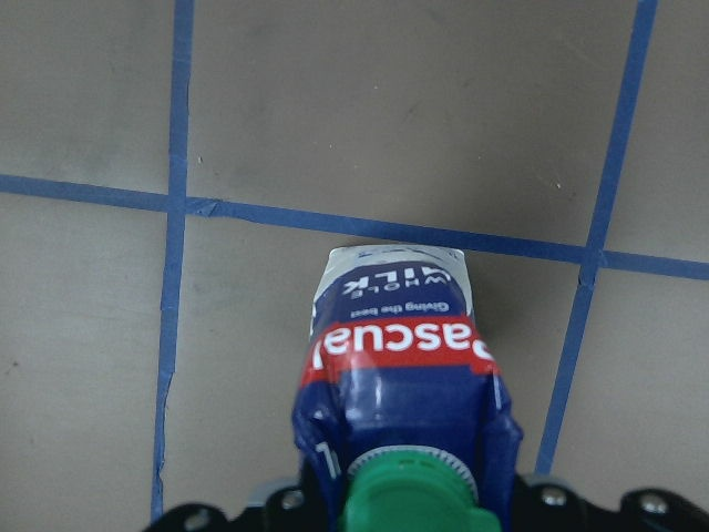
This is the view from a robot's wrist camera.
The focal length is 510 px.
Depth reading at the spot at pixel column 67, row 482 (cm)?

32.9 centimetres

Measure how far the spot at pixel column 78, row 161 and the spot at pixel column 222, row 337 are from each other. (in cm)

12.8 centimetres

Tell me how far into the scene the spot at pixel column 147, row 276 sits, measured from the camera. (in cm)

29.8 centimetres

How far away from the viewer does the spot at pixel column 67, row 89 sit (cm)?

27.6 centimetres

